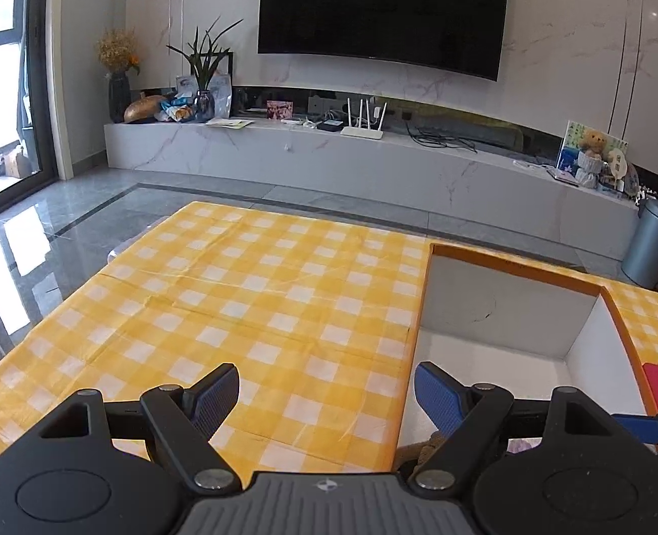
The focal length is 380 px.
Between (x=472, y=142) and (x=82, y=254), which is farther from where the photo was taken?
(x=472, y=142)

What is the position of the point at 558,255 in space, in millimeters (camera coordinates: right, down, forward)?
(1028, -62, 1473)

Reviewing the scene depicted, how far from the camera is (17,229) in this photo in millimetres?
1396

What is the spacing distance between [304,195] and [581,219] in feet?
4.370

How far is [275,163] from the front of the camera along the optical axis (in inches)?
70.37

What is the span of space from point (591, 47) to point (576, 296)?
1739 mm

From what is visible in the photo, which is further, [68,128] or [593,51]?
[68,128]

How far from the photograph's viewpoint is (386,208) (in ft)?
5.583

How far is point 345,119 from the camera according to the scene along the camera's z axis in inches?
70.15

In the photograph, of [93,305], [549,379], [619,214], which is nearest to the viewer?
[549,379]

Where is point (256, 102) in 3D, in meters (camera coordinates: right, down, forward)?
(-0.390, -0.898, 1.894)

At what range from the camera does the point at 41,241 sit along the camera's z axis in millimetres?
1315

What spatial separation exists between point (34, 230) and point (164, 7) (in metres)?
1.445

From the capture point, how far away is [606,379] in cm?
26.7

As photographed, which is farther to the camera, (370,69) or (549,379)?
(370,69)

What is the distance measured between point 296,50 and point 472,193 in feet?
3.483

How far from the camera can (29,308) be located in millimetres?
963

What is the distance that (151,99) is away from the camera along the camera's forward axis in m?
1.846

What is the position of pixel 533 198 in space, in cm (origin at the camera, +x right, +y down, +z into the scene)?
(92.4, -31.7, 151.8)

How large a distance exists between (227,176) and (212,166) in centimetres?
10.2

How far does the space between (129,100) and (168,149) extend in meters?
0.509

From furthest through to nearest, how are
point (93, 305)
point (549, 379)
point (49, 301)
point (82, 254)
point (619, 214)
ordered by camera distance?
point (619, 214)
point (82, 254)
point (49, 301)
point (93, 305)
point (549, 379)

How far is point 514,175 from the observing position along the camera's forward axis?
59.11 inches
